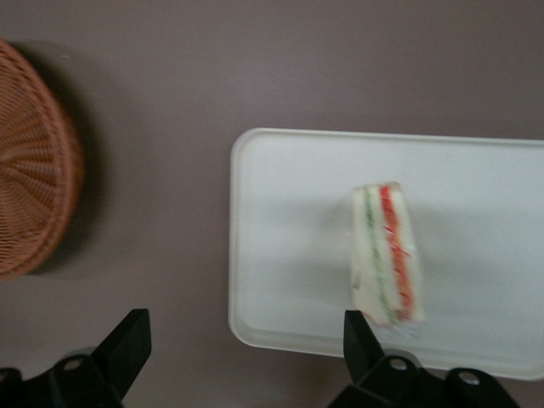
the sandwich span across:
7.0 cm
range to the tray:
39.2 cm
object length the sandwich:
14.8 cm
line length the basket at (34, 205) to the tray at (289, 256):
32.5 cm
